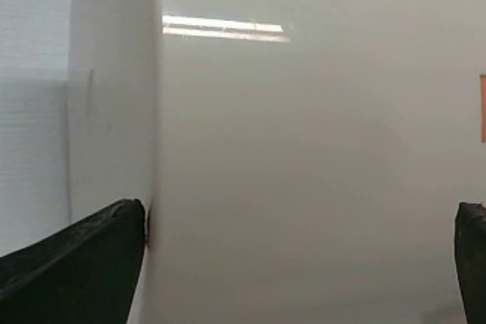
- How far must I push the gripper forward so the fingertips line up with the cream cylinder? I need it in inches. Tell me briefly.
- 1.9 inches in the pointing direction.
